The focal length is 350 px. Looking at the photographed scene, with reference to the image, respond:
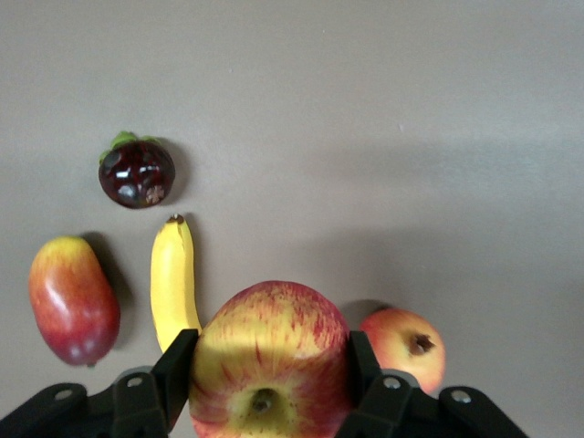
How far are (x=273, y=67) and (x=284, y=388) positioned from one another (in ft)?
0.903

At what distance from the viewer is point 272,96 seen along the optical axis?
319 mm

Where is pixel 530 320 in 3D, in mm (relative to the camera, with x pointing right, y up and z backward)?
(236, -98, -350)

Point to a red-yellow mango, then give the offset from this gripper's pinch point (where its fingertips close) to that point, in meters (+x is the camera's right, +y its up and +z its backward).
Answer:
[74,298], offset (-0.180, -0.003, -0.138)

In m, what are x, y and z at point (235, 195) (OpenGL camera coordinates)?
(-0.056, 0.026, -0.335)

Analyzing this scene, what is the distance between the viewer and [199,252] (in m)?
0.346

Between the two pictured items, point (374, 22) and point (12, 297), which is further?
point (12, 297)

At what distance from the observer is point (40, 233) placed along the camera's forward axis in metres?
0.345

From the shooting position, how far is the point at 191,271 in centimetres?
33.0

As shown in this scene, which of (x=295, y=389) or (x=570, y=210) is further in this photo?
(x=570, y=210)

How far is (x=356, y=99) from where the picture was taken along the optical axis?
318 millimetres

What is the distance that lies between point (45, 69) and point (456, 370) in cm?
49.2

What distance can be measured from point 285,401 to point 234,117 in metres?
0.260

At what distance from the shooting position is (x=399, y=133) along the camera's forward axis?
12.69 inches

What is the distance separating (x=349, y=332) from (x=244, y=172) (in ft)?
0.704

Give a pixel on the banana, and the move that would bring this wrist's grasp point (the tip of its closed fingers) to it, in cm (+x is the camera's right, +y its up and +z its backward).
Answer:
[173,281], offset (-9.8, 1.0, -15.0)

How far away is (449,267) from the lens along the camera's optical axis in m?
0.343

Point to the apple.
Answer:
[269,359]

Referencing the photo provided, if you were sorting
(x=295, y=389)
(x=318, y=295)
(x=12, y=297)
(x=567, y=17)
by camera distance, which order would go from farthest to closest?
(x=12, y=297)
(x=567, y=17)
(x=318, y=295)
(x=295, y=389)

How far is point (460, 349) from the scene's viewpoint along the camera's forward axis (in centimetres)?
35.7
